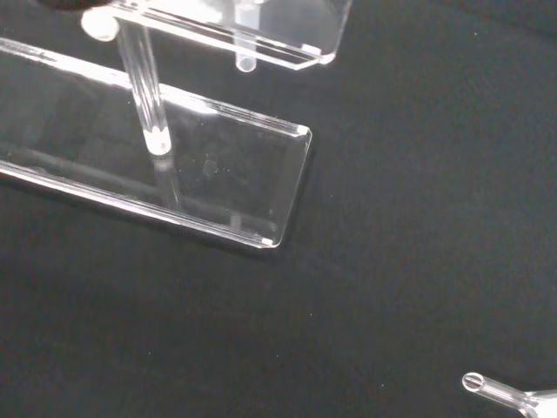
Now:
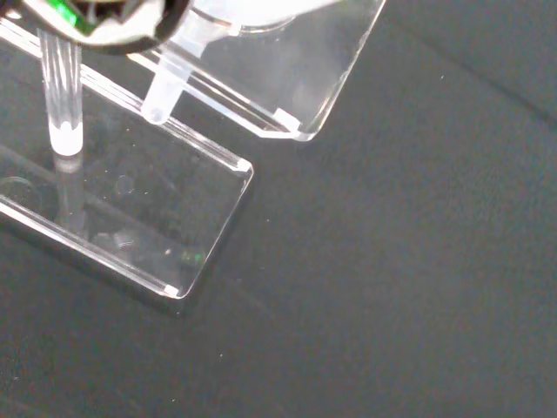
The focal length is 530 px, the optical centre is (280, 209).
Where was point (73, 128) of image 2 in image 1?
[161, 130]
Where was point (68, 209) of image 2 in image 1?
[171, 195]
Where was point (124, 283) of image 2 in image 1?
[227, 243]
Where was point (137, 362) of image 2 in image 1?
[251, 302]
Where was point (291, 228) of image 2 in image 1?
[355, 173]
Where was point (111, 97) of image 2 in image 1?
[184, 102]
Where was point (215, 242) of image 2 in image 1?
[292, 198]
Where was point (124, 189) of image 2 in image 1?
[211, 170]
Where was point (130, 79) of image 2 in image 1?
[195, 84]
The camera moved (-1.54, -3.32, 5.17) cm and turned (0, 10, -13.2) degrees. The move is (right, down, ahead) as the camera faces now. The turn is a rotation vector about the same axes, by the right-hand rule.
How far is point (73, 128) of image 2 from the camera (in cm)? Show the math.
Match in image 1: (161, 130)
Lens distortion: small
Corrected for the turn = (161, 130) rotated by (0, -10, 13.2) degrees = (83, 88)
Parallax in y = 88 - 128 = -40 px
Pixels from centre = 88 - 209 = -121 px
Depth = (focal length * move down - pixels from centre * move ahead) / parallax = (530 * (-3.32) - (-121) * 5.17) / (-40) = (-1759.6 - (-625.57)) / (-40) = -1134.03 / (-40) = 28.4 cm
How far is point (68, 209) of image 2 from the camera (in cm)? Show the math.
Match in image 1: (171, 195)
Lens distortion: small
Corrected for the turn = (171, 195) rotated by (0, -10, 13.2) degrees = (77, 157)
Parallax in y = 157 - 209 = -52 px
Pixels from centre = 157 - 209 = -52 px
Depth = (focal length * move down - pixels from centre * move ahead) / parallax = (530 * (-3.32) - (-52) * 5.17) / (-52) = (-1759.6 - (-268.84)) / (-52) = -1490.76 / (-52) = 28.7 cm
